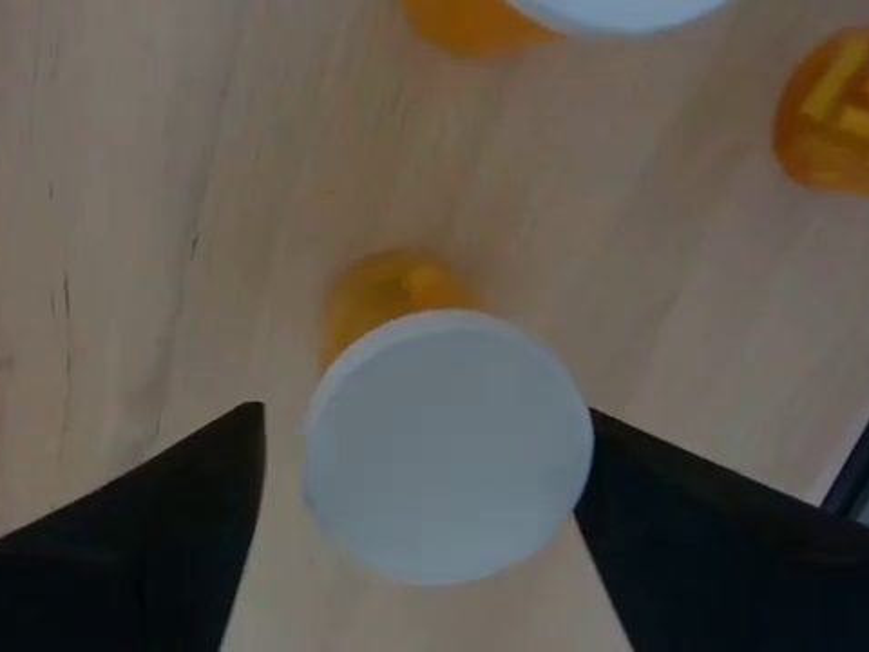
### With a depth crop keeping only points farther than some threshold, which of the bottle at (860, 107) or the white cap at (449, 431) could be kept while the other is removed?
The bottle

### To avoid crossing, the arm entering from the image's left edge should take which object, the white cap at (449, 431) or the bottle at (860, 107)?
The white cap

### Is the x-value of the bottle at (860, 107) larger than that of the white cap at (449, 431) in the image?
Yes

